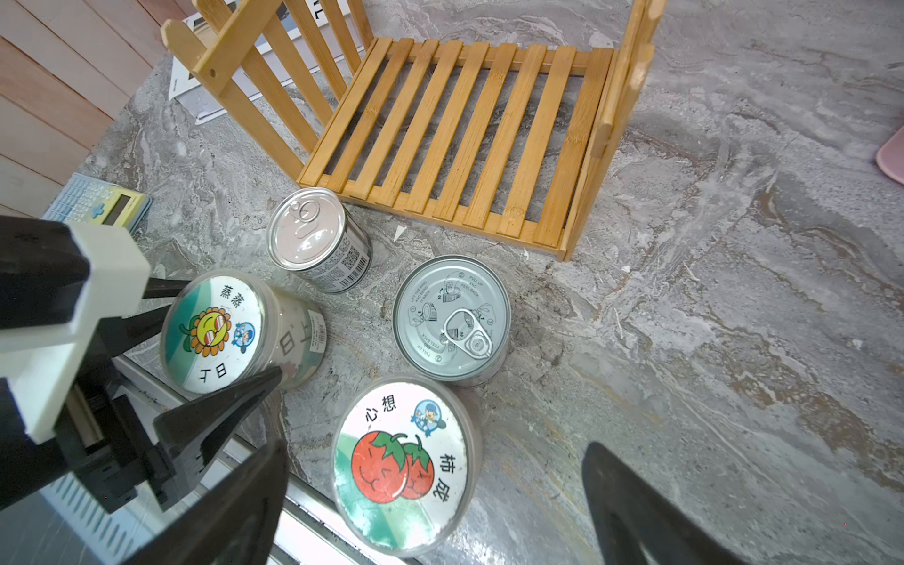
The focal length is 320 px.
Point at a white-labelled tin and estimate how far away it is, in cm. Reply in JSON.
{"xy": [318, 244], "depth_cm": 26.7}
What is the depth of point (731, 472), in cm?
20.7
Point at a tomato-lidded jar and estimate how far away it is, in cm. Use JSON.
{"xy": [406, 444], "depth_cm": 17.3}
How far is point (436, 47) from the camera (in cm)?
37.2
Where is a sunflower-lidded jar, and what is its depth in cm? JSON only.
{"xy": [237, 326], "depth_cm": 21.8}
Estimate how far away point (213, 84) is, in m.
0.245
